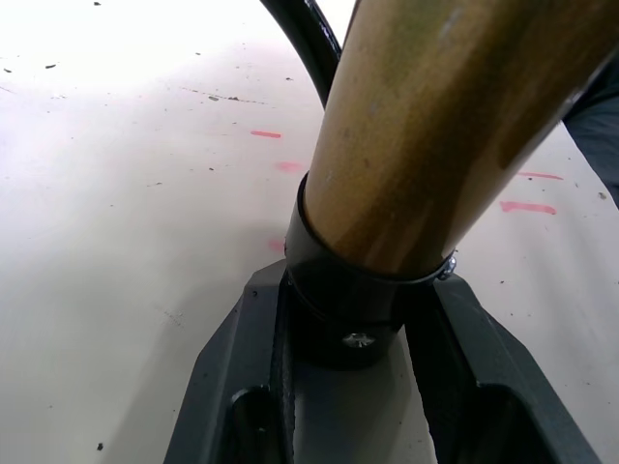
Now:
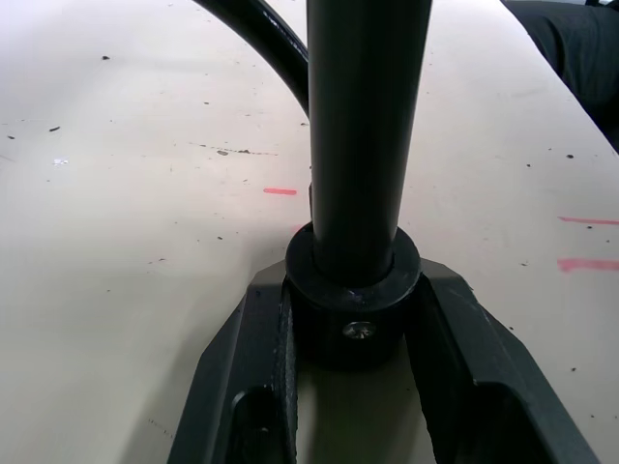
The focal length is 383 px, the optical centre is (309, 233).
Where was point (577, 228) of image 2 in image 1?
[520, 179]
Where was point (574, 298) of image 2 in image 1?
[509, 231]
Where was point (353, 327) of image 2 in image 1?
on the gripper
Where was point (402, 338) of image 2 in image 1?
on the gripper
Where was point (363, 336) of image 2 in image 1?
on the gripper
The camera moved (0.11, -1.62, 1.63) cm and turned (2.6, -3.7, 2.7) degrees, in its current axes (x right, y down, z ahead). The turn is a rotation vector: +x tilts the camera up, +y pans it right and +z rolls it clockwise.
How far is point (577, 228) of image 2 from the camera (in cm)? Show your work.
Match in image 1: (520, 179)
Lens distortion: small
With the camera's turn undone = (520, 179) rotated by (-2.6, 3.7, -2.7) degrees = (550, 184)
Shift in y = 184 − 228 = -44 px
Pixels from centre = 184 − 233 = -49 px
Depth = (focal length × move down − pixels from centre × move ahead) / shift = (383 × (-1.62) − (-49) × 1.63) / (-44) = (-620.46 − (-79.87)) / (-44) = -540.59 / (-44) = 12.3 cm
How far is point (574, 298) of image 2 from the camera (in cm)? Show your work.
Match in image 1: (509, 231)
Lens distortion: small
With the camera's turn undone = (509, 231) rotated by (-2.6, 3.7, -2.7) degrees = (542, 238)
Shift in y = 238 − 298 = -60 px
Pixels from centre = 238 − 233 = 5 px
Depth = (focal length × move down − pixels from centre × move ahead) / shift = (383 × (-1.62) − 5 × 1.63) / (-60) = (-620.46 − 8.15) / (-60) = -628.61 / (-60) = 10.5 cm
